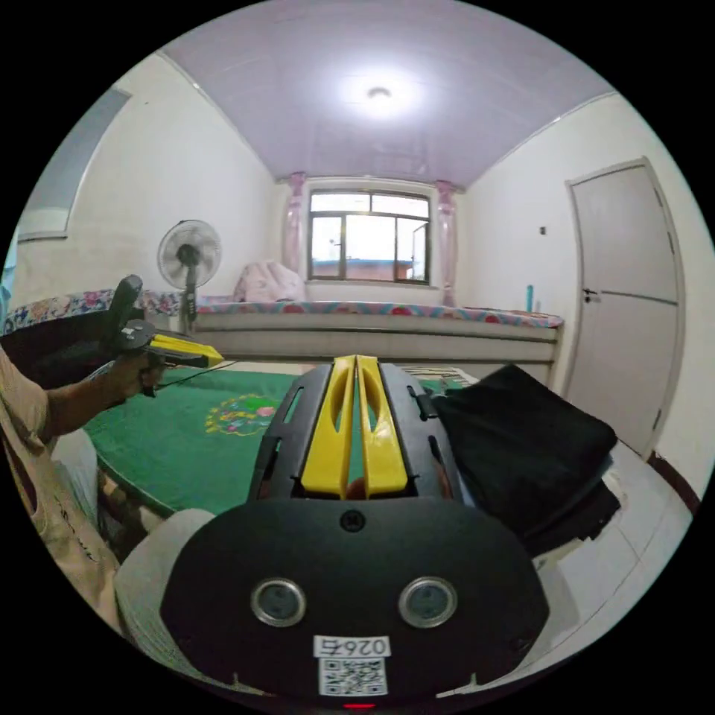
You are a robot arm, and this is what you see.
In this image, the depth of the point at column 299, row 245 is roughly 3408 mm.
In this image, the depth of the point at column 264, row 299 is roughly 2535 mm.
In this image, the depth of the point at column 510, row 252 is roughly 2415 mm.
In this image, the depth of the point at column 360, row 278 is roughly 3888 mm.
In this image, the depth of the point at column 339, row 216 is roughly 3460 mm.
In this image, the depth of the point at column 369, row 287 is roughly 3759 mm.
